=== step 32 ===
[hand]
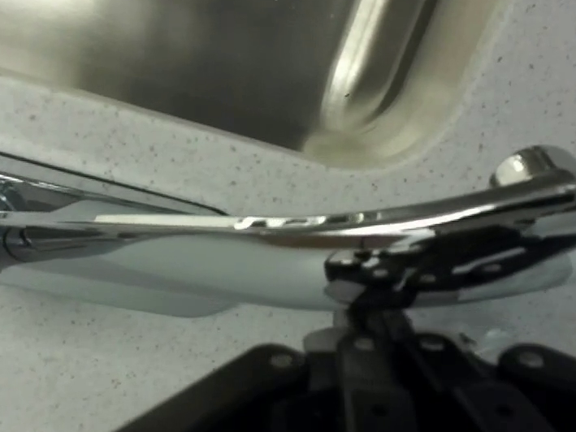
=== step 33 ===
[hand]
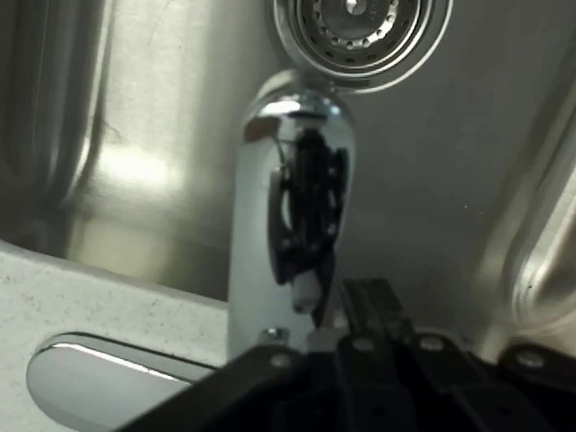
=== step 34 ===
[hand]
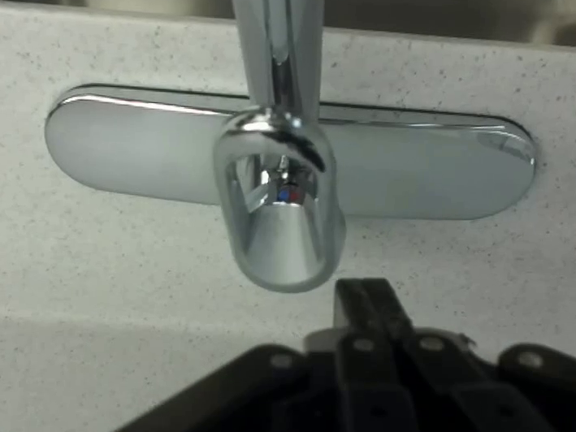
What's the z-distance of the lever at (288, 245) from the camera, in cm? 22.4
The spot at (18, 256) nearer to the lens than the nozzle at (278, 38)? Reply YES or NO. NO
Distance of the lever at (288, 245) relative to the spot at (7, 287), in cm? 23.9
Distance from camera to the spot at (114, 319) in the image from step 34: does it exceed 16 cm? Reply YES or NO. YES
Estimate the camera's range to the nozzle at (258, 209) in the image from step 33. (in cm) 13.4
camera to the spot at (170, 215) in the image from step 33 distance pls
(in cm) 43.3
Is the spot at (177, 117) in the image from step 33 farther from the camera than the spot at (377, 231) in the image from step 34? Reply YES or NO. YES
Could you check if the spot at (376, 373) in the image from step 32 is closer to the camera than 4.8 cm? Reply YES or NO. NO
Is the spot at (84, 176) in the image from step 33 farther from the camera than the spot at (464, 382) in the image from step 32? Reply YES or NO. YES
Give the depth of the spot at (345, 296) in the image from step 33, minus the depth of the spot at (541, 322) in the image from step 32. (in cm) -17.3
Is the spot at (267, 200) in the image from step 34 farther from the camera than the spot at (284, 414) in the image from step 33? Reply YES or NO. YES
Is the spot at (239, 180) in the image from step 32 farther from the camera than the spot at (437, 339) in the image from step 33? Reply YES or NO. YES
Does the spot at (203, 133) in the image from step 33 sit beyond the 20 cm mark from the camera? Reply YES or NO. YES
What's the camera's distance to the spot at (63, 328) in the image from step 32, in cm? 30.0
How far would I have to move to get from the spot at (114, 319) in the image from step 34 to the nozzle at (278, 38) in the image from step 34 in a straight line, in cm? 27.1
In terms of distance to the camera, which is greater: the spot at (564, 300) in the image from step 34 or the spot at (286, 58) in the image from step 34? spot at (564, 300) in the image from step 34
